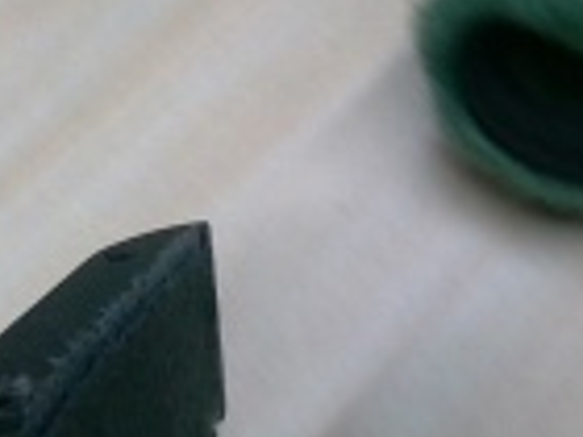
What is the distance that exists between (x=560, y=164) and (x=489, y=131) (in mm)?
11

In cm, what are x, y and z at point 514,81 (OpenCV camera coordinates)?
(3.2, -2.0, 12.6)

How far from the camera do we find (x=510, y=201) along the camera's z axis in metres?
0.133

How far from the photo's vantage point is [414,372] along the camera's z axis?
12.3 centimetres

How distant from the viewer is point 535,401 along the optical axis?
0.385ft

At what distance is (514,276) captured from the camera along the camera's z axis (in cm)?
12.7

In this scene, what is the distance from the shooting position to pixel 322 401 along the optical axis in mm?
124

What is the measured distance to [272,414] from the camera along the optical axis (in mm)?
125

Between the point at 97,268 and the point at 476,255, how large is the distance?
62 mm

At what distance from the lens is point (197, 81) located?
15.7 cm

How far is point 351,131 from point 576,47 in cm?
4.0

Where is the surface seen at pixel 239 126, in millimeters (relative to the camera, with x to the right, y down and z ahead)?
(-7, -15, 150)

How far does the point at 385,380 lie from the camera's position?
0.405 feet

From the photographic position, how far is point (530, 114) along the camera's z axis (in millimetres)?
124

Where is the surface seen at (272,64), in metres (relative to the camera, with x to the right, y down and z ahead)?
(-0.002, -0.026, 0.155)

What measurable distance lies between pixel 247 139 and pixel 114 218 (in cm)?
2.3

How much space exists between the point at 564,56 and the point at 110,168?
0.072m

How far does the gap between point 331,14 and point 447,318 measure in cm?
6.1
